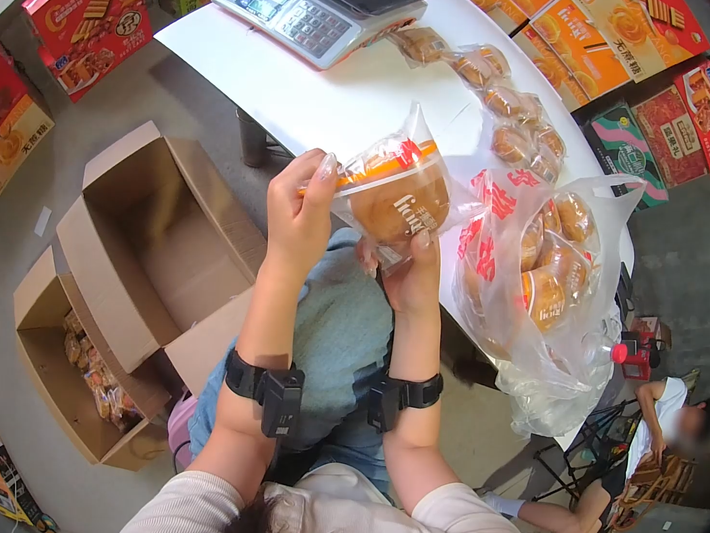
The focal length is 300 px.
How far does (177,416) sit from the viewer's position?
1.506ft

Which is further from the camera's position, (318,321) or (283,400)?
(318,321)

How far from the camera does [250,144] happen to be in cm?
71.3

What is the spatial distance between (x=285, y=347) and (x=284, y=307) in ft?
0.139

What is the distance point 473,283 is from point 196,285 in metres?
0.688

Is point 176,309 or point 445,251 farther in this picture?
point 176,309

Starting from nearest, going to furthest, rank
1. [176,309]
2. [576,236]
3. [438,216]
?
1. [438,216]
2. [576,236]
3. [176,309]

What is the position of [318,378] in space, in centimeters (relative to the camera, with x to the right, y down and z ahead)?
(-3.8, 11.8, 29.8)

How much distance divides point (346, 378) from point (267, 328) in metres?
0.107

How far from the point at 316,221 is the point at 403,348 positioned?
0.184 m

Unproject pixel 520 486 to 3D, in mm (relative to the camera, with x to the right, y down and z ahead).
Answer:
(961, 1239, 1136)

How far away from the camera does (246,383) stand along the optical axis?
249 mm

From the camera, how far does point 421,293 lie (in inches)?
10.02

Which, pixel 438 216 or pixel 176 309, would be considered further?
pixel 176 309

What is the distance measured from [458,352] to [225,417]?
2.907 feet

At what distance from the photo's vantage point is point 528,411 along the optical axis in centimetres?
47.3

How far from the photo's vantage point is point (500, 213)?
1.177 ft

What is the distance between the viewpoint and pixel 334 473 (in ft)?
1.043

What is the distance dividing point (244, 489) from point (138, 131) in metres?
0.805

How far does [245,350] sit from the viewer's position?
0.254 meters

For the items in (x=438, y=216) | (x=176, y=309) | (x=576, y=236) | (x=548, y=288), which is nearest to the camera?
(x=438, y=216)

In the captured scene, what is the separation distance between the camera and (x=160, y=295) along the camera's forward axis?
0.709m

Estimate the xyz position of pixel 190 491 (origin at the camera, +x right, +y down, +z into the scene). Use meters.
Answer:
(-0.124, 0.177, 0.155)
